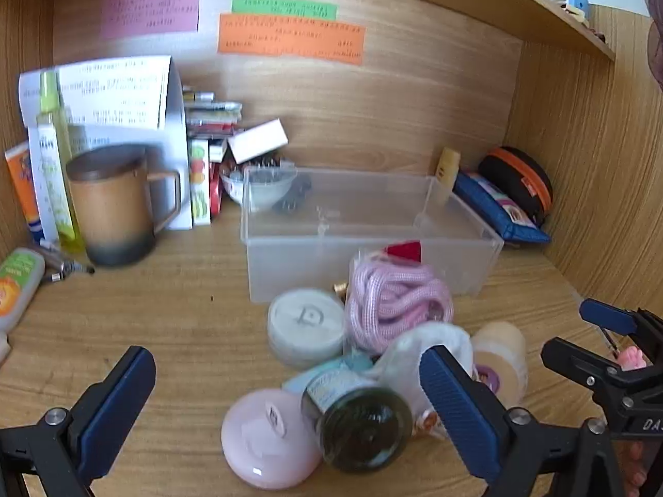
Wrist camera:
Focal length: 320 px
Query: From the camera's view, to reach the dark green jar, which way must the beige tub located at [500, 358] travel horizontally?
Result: left
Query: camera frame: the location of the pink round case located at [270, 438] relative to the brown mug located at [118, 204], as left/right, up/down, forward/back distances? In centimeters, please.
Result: right 15.4, then down 15.0, then back 12.1
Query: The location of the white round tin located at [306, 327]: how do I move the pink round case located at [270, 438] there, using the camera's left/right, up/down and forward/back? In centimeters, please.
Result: right 2.3, then up 4.5, then forward 8.4
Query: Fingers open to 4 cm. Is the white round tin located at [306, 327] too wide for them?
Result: yes
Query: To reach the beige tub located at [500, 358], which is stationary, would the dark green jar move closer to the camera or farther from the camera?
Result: farther
